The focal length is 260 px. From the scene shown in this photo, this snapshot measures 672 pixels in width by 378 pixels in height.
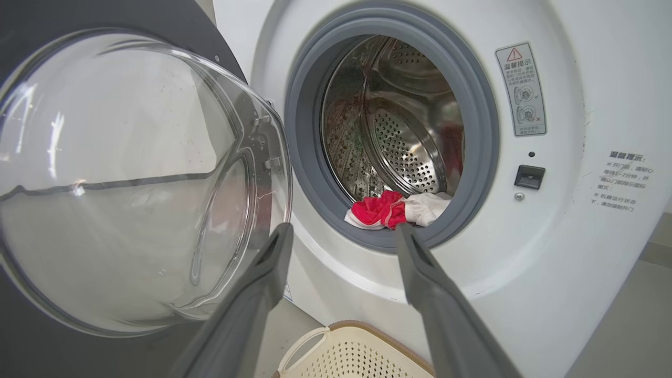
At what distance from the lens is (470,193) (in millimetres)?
289

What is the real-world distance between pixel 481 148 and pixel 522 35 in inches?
4.09

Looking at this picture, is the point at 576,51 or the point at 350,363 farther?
the point at 350,363

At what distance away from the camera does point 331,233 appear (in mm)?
485

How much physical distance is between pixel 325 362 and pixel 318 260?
0.606 ft

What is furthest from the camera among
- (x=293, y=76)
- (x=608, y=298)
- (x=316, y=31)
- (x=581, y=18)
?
(x=293, y=76)

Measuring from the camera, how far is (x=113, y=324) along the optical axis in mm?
191

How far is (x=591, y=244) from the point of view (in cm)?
21.8

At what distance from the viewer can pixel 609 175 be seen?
19.5cm

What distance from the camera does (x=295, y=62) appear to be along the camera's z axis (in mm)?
388

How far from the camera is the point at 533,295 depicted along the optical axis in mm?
266

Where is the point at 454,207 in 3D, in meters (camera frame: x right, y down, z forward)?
(0.145, 0.025, 0.306)

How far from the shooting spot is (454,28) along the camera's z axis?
0.801 feet

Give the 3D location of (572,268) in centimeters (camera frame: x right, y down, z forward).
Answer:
(22.8, 7.8, 23.4)

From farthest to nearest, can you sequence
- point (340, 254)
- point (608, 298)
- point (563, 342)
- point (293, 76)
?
point (340, 254), point (293, 76), point (563, 342), point (608, 298)

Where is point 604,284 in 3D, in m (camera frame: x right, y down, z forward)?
(0.248, 0.089, 0.220)

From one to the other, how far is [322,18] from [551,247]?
37.0cm

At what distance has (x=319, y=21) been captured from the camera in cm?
33.3

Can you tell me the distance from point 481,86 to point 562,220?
147 mm

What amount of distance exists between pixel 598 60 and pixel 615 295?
207 millimetres

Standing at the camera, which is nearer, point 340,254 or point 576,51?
point 576,51

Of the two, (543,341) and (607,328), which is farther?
(543,341)
